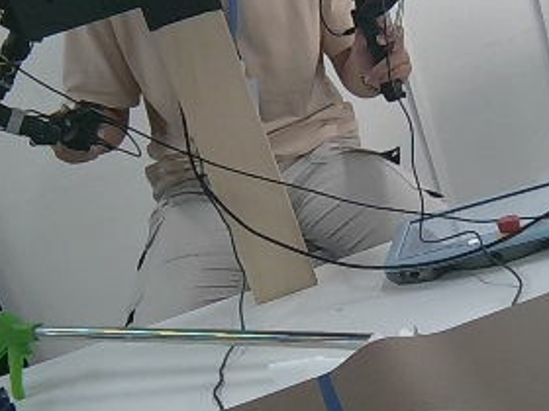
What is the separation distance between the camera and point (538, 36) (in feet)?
8.655

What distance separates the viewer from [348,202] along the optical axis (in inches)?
61.65

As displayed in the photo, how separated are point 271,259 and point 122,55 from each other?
0.601 metres

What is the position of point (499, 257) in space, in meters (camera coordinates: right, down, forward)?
(0.279, 0.063, 1.115)

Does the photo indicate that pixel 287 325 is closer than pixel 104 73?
Yes

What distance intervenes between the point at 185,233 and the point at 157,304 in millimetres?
146

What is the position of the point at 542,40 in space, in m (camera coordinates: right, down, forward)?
(0.775, -0.482, 2.639)

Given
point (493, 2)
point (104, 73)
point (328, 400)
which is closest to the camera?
point (328, 400)

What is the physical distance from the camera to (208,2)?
4.054ft

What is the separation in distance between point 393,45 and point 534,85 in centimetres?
135.7

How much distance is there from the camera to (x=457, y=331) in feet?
2.236

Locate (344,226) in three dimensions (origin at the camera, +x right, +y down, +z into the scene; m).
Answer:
(0.121, 0.035, 1.588)

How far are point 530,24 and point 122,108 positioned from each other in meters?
1.382

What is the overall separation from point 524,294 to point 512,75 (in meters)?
1.774

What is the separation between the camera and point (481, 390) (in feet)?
1.885

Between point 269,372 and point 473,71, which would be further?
point 473,71

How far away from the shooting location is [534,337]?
62.5cm

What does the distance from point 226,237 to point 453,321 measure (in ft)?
2.179

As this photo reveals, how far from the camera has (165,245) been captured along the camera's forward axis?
5.300 ft

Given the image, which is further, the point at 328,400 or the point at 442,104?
the point at 442,104

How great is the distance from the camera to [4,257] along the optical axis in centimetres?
254.6

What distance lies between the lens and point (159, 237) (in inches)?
64.95

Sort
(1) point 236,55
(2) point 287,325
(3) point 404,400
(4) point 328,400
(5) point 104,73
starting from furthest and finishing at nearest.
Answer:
(5) point 104,73 > (1) point 236,55 > (2) point 287,325 > (4) point 328,400 > (3) point 404,400
